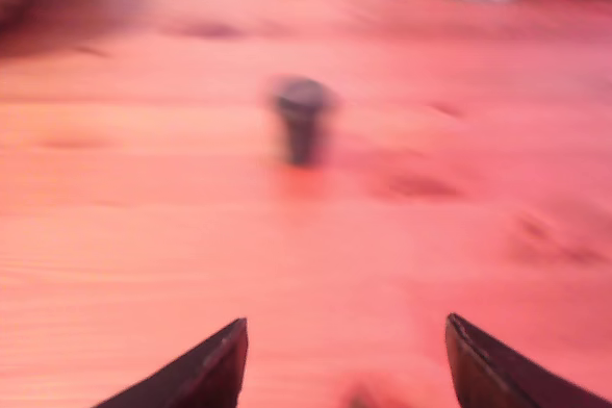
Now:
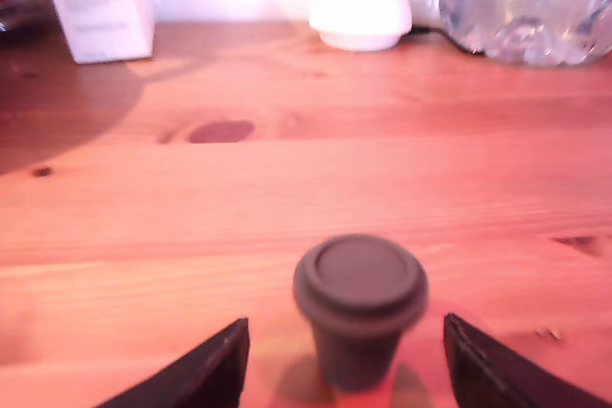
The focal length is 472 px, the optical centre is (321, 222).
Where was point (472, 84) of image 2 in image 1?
[412, 11]
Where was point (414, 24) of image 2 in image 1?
out of view
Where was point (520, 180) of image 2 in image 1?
[426, 73]
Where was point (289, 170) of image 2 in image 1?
[268, 58]
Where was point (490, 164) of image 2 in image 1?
[408, 63]
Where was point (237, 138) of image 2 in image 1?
[231, 37]
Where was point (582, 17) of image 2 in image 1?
out of view
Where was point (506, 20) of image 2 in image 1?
out of view
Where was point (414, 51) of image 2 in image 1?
out of view
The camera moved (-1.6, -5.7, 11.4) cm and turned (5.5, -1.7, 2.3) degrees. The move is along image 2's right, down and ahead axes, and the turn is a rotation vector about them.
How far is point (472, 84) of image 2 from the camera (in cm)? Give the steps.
Same point in image 1: (412, 11)
Lens distortion: small
Without the rotation = (412, 11) rotated by (-5.5, 1.7, -2.3) degrees = (416, 59)
Disparity in x = 416 − 472 = -56 px
Pixels from centre = 416 − 321 = 95 px
Depth = (focal length × move right − pixels from centre × move ahead) / disparity = (472 × (-1.6) − 95 × 11.4) / (-56) = (-755.2 − 1083) / (-56) = -1838.2 / (-56) = 32.8 cm
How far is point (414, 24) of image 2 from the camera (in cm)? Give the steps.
Same point in image 1: out of view, so can't triangulate
Depth by eye ≈ 40.5 cm
